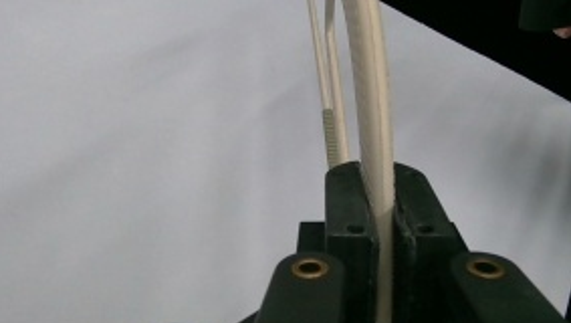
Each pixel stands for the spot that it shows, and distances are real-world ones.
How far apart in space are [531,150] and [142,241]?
0.32 m

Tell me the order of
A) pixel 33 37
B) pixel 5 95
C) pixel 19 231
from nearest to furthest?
pixel 19 231 < pixel 5 95 < pixel 33 37

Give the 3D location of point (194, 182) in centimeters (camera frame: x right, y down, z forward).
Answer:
(-5.5, 1.3, 27.7)

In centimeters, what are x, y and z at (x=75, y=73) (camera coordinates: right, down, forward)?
(-14.7, -6.2, 32.5)

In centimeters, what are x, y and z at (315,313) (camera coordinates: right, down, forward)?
(0.4, 2.1, 5.9)

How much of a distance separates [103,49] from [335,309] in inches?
13.40

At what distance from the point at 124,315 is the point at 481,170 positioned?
268 mm

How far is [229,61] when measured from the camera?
36.9 centimetres

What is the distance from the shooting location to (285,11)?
0.45 metres

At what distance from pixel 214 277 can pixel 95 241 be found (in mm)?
65

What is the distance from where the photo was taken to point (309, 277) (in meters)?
0.07

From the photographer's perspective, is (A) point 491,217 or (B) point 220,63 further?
(B) point 220,63

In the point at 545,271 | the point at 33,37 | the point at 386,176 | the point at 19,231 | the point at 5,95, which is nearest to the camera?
the point at 386,176

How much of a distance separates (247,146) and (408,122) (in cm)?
14.0

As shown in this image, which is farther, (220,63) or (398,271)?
(220,63)

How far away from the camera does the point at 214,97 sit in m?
0.34

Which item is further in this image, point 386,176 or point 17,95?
point 17,95

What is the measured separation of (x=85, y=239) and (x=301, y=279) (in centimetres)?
20.4

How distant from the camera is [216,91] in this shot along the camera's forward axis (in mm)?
340

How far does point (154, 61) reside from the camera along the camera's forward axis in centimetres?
35.1

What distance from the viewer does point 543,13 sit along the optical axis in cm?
19.8

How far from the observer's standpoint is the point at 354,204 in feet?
0.28

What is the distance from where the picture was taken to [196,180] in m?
0.28
